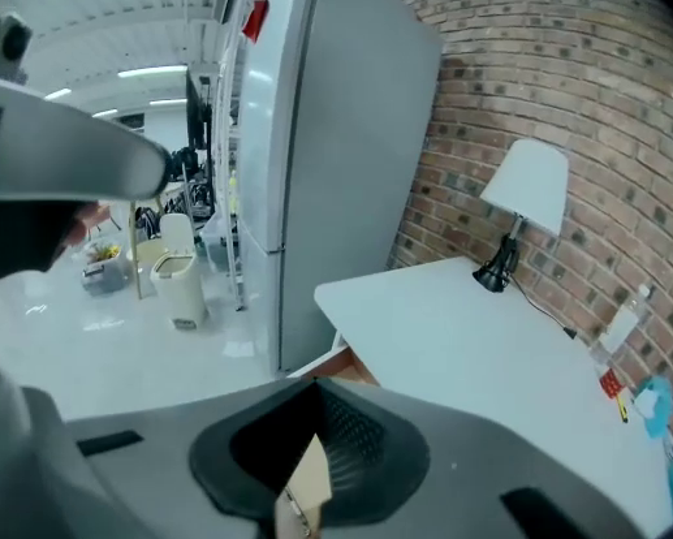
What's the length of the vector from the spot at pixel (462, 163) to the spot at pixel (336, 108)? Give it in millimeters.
467 mm

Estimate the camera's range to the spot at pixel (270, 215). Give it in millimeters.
469 mm

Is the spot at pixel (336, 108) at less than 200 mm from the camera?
No

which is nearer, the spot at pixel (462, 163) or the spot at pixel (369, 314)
The spot at pixel (369, 314)

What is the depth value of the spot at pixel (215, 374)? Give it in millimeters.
827 mm

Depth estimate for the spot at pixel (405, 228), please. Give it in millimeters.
838 mm

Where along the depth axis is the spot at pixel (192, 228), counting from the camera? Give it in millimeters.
954 mm

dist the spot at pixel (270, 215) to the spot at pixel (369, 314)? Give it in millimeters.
346 mm

